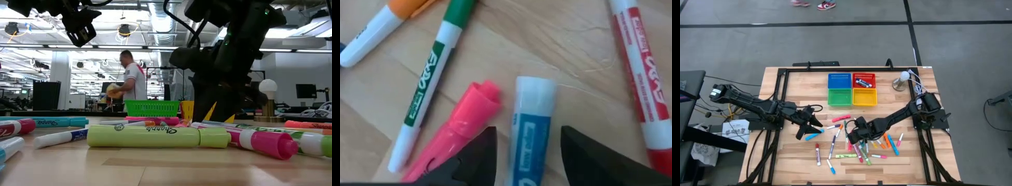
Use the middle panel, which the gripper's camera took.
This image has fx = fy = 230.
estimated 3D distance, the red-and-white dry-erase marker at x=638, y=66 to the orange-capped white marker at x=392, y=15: 12.8 centimeters
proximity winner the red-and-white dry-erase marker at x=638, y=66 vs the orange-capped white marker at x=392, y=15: the red-and-white dry-erase marker
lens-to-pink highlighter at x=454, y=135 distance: 11.0 centimeters
